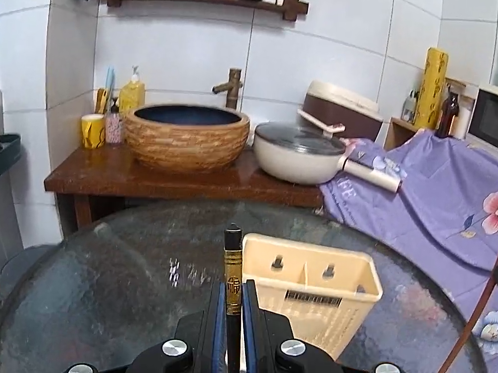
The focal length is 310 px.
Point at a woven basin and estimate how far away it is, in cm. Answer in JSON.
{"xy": [188, 134], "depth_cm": 75.8}
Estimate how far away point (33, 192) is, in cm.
80.9
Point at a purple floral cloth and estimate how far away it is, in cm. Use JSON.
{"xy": [460, 213], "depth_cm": 76.0}
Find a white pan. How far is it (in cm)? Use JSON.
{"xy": [301, 153], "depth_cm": 80.0}
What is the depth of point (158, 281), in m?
0.47
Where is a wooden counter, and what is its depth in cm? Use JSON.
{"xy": [176, 183], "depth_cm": 79.7}
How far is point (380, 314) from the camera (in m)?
0.45
